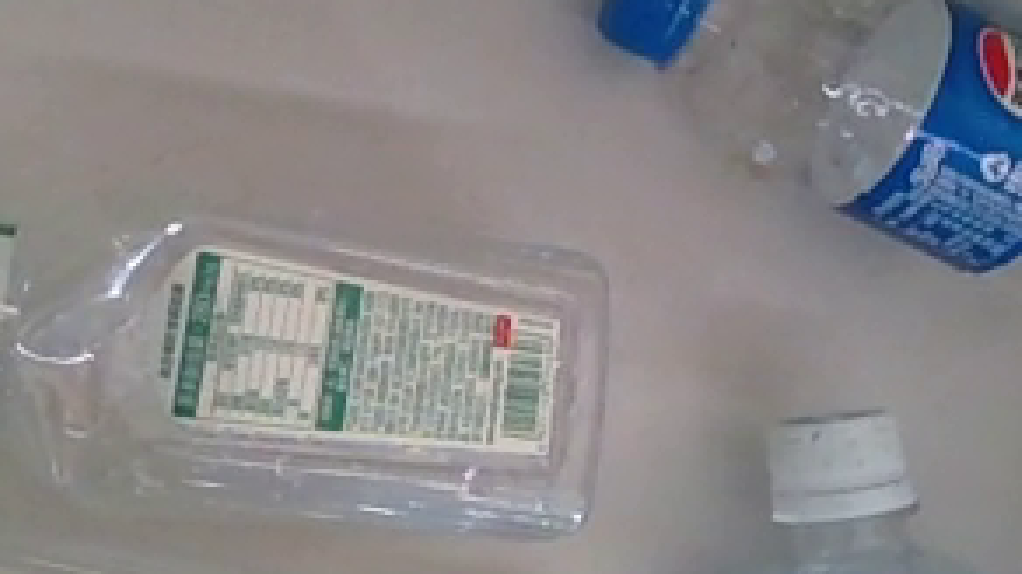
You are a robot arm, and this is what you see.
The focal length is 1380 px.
[request] To drag a selection box from the center of the white cap seen at x=834, y=467 to the center of the blue-capped bottle seen at x=929, y=124 in top-origin pixel coordinates, would the y displacement be positive or negative?
[reply] negative
[request] Which should you avoid if you want the smaller object, the blue-capped bottle seen at x=929, y=124 or the white cap seen at x=834, y=467?
[reply] the blue-capped bottle
